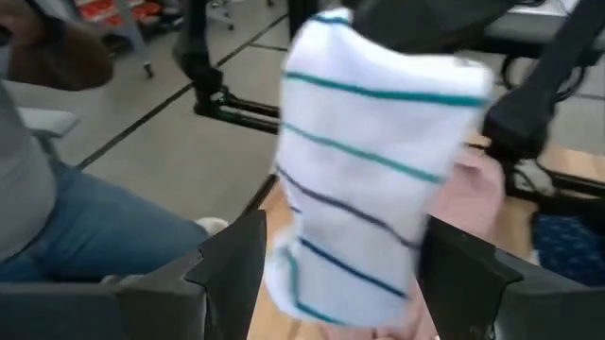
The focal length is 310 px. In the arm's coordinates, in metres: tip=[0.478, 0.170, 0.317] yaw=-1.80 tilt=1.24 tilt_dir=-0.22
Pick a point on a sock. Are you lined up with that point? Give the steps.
Sock: at (373, 165)
Going straight down, the gripper lands at: (334, 223)
Gap right in the image ≈ 0.011 m
Gap up in the image ≈ 0.000 m
Image right, in the arm's axes = (cos(yaw), sin(yaw)) = (cos(-1.80), sin(-1.80)) = (-0.227, -0.974)
Image up, in the arm's axes = (-sin(yaw), cos(yaw)) = (0.974, -0.227)
Move = gap right × image right + gap up × image up = 0.011 × (-0.227, -0.974) + 0.000 × (0.974, -0.227) = (-0.002, -0.011) m
New position = tip + move = (0.478, 0.170) + (-0.002, -0.011) = (0.476, 0.159) m
Distance to move = √((-0.002)² + (-0.011)²) = 0.011 m
Lined up (within 0.02 m)? 0.011 < 0.02, so yes
